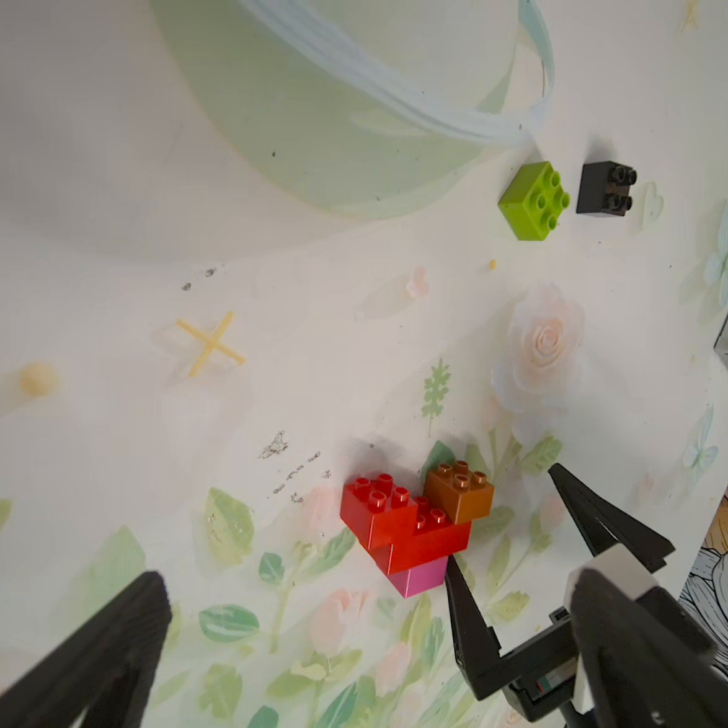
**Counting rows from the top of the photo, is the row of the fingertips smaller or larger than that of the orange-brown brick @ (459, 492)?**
larger

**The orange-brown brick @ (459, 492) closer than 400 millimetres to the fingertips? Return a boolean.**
true

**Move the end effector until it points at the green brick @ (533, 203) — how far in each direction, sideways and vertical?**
96 millimetres to the right, 54 millimetres up

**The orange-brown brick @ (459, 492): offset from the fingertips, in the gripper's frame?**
52 millimetres to the right, 95 millimetres down, 132 millimetres forward

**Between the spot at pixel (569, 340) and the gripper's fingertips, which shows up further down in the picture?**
the gripper's fingertips

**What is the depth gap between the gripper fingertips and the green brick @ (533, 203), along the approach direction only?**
202 millimetres

